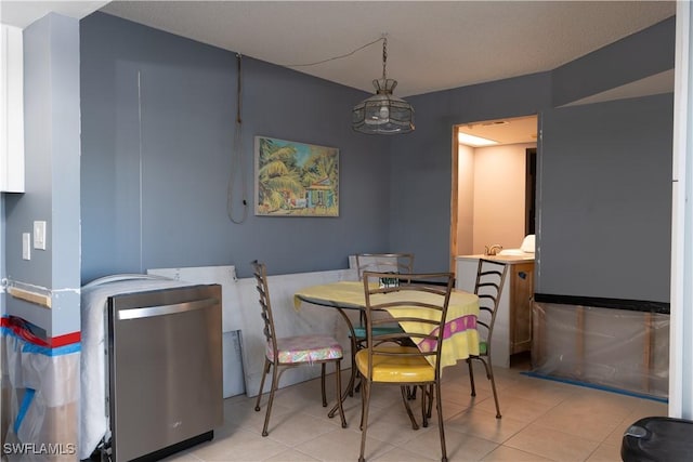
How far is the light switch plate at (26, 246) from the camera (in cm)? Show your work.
Opposite edges: (26, 232), (26, 260)
Actual size ≈ 13.3 cm
Size in the image = 260 − 232 = 28 px
Focal length ≈ 500 px
Distance from the camera = focal length × actual size ÷ size in the image = 500 × 13.3 ÷ 28 = 237.5 cm
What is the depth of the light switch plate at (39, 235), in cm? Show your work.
Opposite edges: (39, 220), (39, 249)
Actual size ≈ 13.2 cm
Size in the image = 249 − 220 = 29 px
Distance from the camera = focal length × actual size ÷ size in the image = 500 × 13.2 ÷ 29 = 227.6 cm
